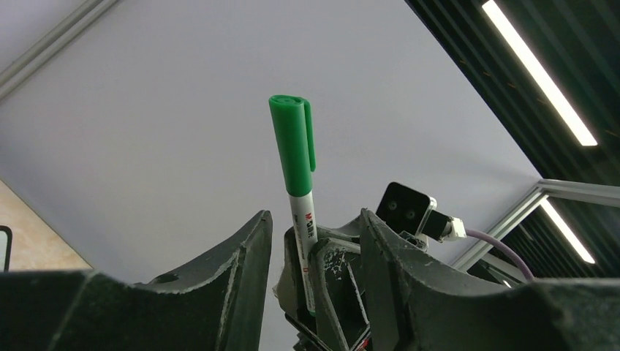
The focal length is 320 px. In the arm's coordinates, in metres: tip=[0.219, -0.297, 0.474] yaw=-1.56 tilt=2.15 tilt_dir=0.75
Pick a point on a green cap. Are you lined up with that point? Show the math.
Green cap: at (291, 116)
Spot straight below the gripper: (305, 226)
Gap right in the picture ≈ -0.032 m
Gap up in the picture ≈ -0.046 m (measured in the arm's xy plane; from this camera angle, the point appears above the landing spot)
Picture right, in the arm's axes = (cos(yaw), sin(yaw)) = (cos(-1.56), sin(-1.56)) = (0.011, -1.000)
Picture up, in the arm's axes = (-sin(yaw), cos(yaw)) = (1.000, 0.011)
Move = gap right * picture right + gap up * picture up = -0.032 * (0.011, -1.000) + (-0.046) * (1.000, 0.011) = (-0.046, 0.031) m
Target = tip + move = (0.219, -0.297) + (-0.046, 0.031) = (0.173, -0.266) m
Distance to move = sqrt((-0.046)^2 + 0.031^2) = 0.055 m
Lined up (within 0.02 m)? 0.055 >= 0.02, so no
